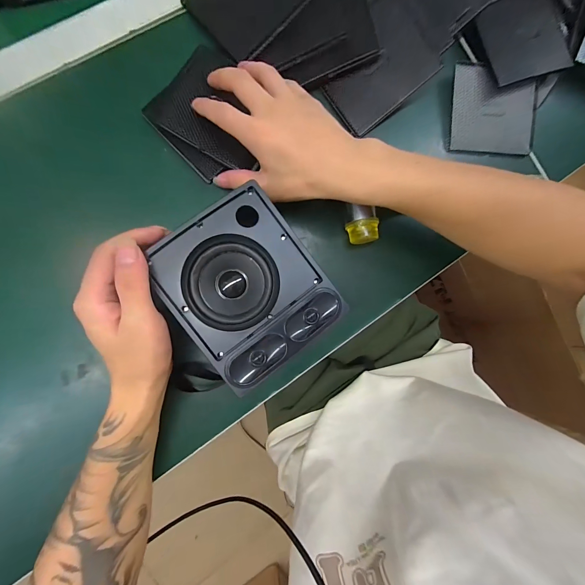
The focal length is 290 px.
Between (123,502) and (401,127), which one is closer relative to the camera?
(123,502)

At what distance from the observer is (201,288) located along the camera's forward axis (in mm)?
250

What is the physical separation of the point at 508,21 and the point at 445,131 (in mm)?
149

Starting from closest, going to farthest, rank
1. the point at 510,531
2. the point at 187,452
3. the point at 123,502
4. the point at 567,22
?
the point at 510,531, the point at 123,502, the point at 187,452, the point at 567,22

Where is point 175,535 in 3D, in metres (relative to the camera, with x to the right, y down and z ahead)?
(-0.382, 0.795, 0.961)

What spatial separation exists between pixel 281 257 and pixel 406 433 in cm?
27.6

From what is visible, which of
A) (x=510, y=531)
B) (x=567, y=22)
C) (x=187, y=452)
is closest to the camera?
(x=510, y=531)

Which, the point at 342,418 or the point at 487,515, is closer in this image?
the point at 487,515

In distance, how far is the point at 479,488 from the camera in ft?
0.867

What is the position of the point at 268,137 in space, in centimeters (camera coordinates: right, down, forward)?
(-2.0, -13.2, 24.9)

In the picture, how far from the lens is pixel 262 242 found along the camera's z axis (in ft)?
0.799

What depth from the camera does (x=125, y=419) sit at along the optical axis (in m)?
0.233

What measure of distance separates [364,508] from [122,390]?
0.915ft

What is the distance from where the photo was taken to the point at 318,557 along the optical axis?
0.278 metres

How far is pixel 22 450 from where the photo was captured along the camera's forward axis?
0.478 m

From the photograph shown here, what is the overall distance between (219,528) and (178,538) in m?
0.130

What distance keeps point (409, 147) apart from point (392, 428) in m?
0.366

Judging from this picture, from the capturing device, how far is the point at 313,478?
0.350 metres

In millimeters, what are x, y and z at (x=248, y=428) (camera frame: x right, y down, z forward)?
(-147, 451, 978)

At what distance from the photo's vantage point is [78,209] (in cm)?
39.4

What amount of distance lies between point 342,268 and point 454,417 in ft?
0.697

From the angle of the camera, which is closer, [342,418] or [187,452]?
[187,452]

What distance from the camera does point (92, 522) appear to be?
0.755ft
